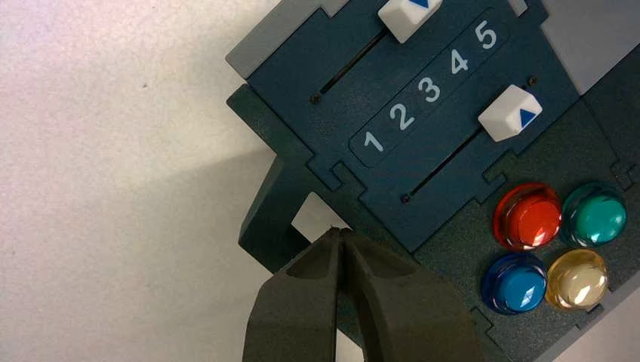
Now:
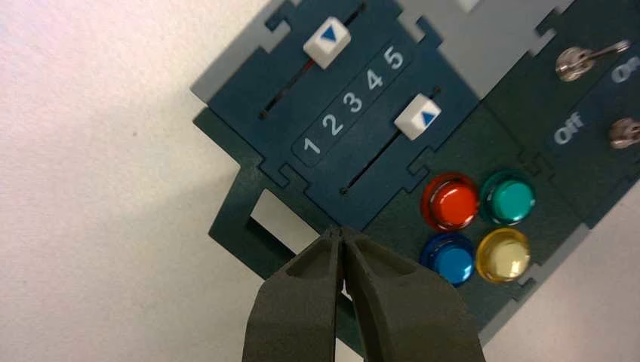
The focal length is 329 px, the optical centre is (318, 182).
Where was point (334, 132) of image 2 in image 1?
[403, 126]
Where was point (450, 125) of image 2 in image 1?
[541, 125]
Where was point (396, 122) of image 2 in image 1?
[481, 118]
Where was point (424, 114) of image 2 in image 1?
[522, 112]
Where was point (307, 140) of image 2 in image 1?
[369, 134]
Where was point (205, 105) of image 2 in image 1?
[244, 81]
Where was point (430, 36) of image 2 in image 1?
[534, 8]
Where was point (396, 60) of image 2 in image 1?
[488, 38]
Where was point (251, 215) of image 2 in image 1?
[292, 223]
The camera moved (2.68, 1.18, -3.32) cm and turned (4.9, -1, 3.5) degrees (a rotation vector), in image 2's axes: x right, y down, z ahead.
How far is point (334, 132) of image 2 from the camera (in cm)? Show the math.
Same point in image 1: (403, 126)
Lens distortion: small
Corrected for the turn = (403, 126) rotated by (-4.9, 1, -3.5) degrees = (405, 149)
Shift in x = 405 − 334 = 71 px
Pixels from centre = 405 − 318 = 87 px
Depth = (focal length × move right − pixels from centre × move ahead) ÷ shift = (329 × 2.68 − 87 × (-3.32)) ÷ 71 = (881.72 − (-288.84)) ÷ 71 = 1170.56 ÷ 71 = 16.5 cm
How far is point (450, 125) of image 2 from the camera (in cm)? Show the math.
Same point in image 1: (541, 125)
Lens distortion: small
Corrected for the turn = (541, 125) rotated by (-4.9, 1, -3.5) degrees = (543, 140)
Shift in x = 543 − 450 = 93 px
Pixels from centre = 543 − 318 = 225 px
Depth = (focal length × move right − pixels from centre × move ahead) ÷ shift = (329 × 2.68 − 225 × (-3.32)) ÷ 93 = (881.72 − (-747)) ÷ 93 = 1628.72 ÷ 93 = 17.5 cm
